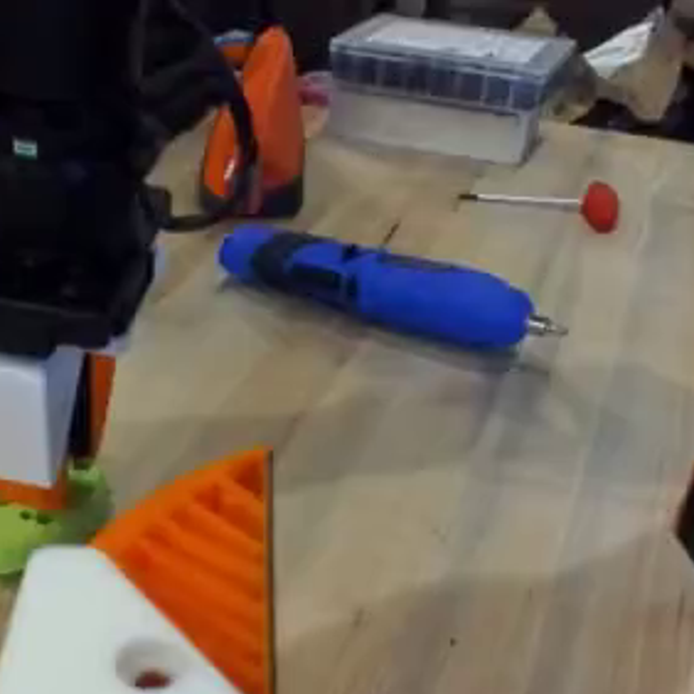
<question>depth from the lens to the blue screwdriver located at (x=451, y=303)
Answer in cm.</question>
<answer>The camera is 52.8 cm from the blue screwdriver located at (x=451, y=303).</answer>
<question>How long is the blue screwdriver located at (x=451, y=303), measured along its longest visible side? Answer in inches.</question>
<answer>About 8.8 in.</answer>
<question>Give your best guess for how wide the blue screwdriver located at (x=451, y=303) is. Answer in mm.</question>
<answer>I'd estimate 41 mm.</answer>
